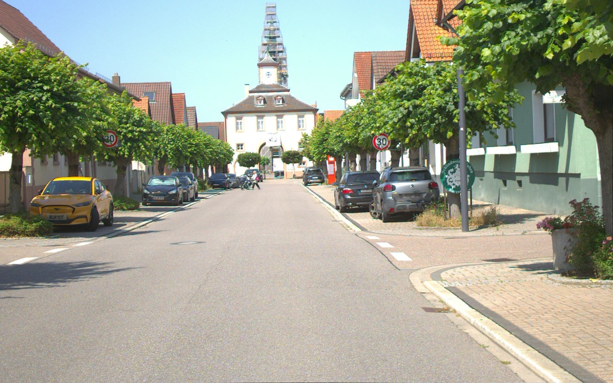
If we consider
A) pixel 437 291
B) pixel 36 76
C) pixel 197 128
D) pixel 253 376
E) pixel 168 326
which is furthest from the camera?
pixel 197 128

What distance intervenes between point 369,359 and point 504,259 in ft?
33.5

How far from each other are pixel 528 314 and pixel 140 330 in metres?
4.03

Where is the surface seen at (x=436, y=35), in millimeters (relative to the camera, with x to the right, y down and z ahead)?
(6545, -7479, 54080)

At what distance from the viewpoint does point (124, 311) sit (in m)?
12.3

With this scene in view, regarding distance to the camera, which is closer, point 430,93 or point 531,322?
point 531,322

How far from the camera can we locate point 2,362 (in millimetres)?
9035

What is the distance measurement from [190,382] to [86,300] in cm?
568

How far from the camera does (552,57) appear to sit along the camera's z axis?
13.2 meters

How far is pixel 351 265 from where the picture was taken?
686 inches

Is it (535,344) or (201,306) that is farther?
(201,306)

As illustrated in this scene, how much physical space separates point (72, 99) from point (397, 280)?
15.7 meters

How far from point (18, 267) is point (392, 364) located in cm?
1152

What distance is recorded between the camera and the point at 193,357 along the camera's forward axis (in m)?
8.91

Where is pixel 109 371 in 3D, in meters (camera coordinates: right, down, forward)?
(-1.50, 1.41, 8.43)

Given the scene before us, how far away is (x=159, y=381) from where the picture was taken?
7.93 m

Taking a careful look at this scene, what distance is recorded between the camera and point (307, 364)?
8.73 m

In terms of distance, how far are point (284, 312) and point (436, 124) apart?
1656cm

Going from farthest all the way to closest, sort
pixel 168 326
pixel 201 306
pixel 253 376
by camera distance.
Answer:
pixel 201 306
pixel 168 326
pixel 253 376

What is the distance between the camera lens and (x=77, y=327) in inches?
433

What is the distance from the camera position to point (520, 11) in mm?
12932

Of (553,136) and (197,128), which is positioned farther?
(197,128)

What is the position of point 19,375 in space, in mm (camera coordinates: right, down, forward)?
(-2202, 1437, 8443)
